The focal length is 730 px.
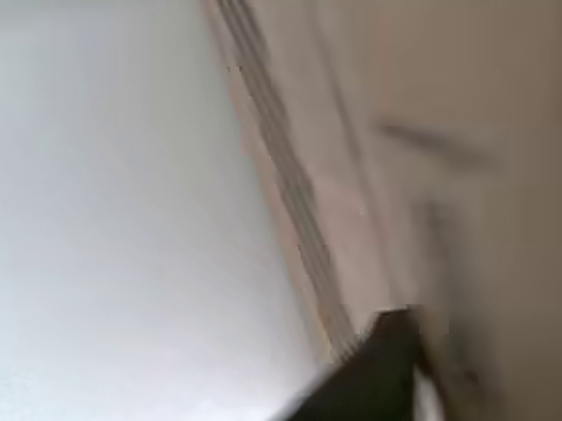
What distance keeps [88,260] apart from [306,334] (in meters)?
0.064

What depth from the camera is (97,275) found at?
20.4 centimetres

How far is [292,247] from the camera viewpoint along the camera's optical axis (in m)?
0.202

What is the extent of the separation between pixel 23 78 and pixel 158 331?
2.93 inches

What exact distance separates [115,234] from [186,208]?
0.064 ft

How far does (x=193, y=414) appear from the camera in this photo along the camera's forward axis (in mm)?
215

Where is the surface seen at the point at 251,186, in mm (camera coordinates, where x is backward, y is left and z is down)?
(-208, 8, -7)

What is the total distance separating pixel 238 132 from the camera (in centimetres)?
20.5

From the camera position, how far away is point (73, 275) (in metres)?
0.203

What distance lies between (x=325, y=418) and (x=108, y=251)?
143 mm

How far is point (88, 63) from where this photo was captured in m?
0.196

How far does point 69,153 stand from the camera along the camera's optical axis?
0.652 feet

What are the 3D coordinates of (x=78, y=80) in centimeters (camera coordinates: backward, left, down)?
(-19.6, 5.0, -3.3)

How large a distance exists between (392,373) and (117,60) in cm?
14.1

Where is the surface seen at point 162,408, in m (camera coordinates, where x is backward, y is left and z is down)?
(-0.213, 0.033, 0.056)

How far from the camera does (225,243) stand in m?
0.209

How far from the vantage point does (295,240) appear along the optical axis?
197 mm
